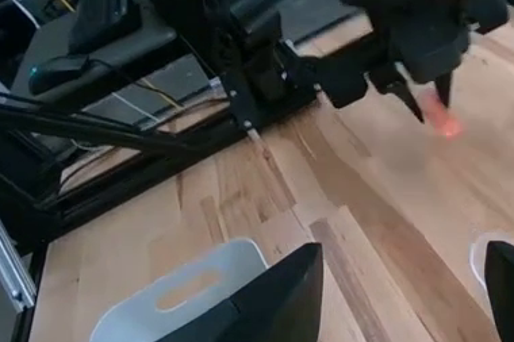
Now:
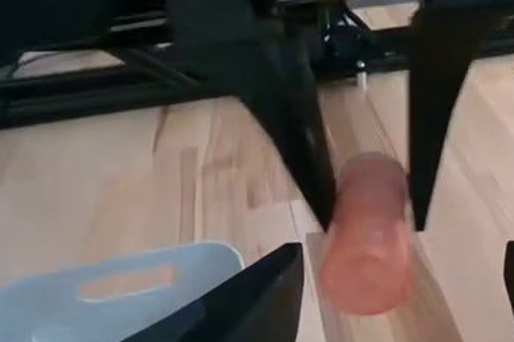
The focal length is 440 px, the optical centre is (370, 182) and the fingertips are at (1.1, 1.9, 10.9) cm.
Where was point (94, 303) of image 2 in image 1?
[168, 312]
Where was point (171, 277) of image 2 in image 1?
[215, 277]
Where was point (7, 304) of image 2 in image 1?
[114, 325]
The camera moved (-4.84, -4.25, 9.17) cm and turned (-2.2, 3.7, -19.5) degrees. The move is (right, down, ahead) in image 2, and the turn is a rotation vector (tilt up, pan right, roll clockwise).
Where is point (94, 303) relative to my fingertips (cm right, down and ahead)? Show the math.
In image 1: (168, 312)
Lens distortion: small
Without the rotation = (168, 312) rotated by (2.2, -3.7, 19.5) degrees = (104, 217)
Parallax in y = 217 − 303 = -86 px
Pixels from centre = 217 − 182 = 35 px
Depth = (focal length × move down − pixels from centre × move ahead) / parallax = (440 × (-4.25) − 35 × 9.17) / (-86) = (-1870 − 320.95) / (-86) = -2190.95 / (-86) = 25.5 cm
Right of the camera ≈ -16.2 cm
Down from the camera ≈ 7.1 cm
Offset = (right, down, depth) − fingertips = (-16.2, 7.1, 25.5) − (1.1, 1.9, 10.9) = (-17.3, 5.2, 14.6) cm
Between the fingers? no
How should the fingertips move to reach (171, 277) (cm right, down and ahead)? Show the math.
In image 1: (215, 277)
Lens distortion: small
Without the rotation = (215, 277) rotated by (2.2, -3.7, 19.5) degrees = (163, 199)
Parallax in y = 199 − 277 = -78 px
Pixels from centre = 199 − 182 = 17 px
Depth = (focal length × move down − pixels from centre × move ahead) / parallax = (440 × (-4.25) − 17 × 9.17) / (-78) = (-1870 − 155.89) / (-78) = -2025.89 / (-78) = 26.0 cm
Right of the camera ≈ -11.9 cm
Down from the camera ≈ 5.7 cm
Offset = (right, down, depth) − fingertips = (-11.9, 5.7, 26.0) − (1.1, 1.9, 10.9) = (-13.0, 3.8, 15.1) cm
Between the fingers? no
